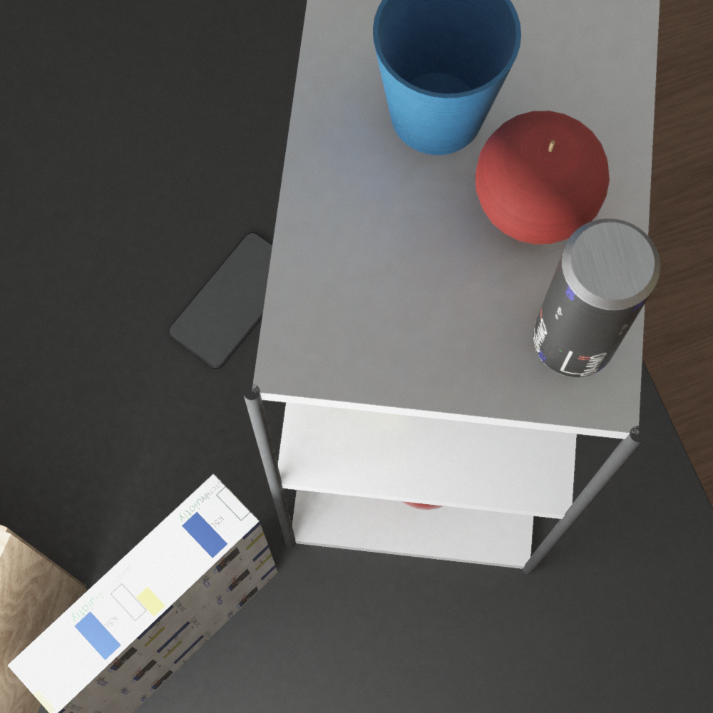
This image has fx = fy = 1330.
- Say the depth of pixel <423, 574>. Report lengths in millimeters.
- 1349 millimeters
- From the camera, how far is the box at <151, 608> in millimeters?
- 1060 millimeters
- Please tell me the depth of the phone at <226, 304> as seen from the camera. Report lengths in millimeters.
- 1428 millimeters
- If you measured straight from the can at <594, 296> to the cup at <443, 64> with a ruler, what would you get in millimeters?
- 251 millimeters
